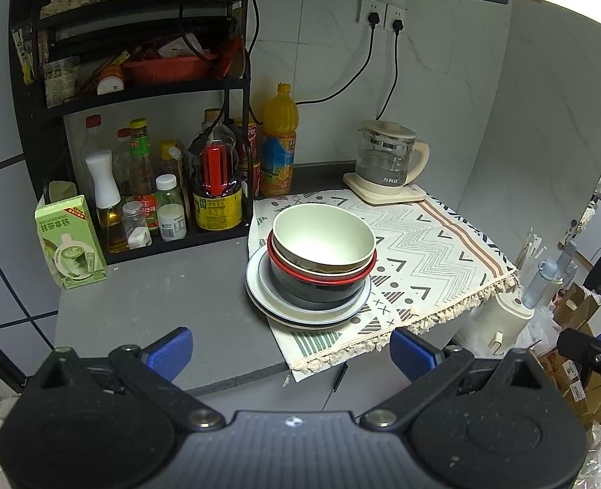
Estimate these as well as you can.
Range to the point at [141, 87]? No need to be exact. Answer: 39 centimeters
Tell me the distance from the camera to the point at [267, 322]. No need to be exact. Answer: 46 centimeters
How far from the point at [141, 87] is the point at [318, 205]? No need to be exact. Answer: 36 centimeters
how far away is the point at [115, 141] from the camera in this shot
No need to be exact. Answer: 53 centimeters
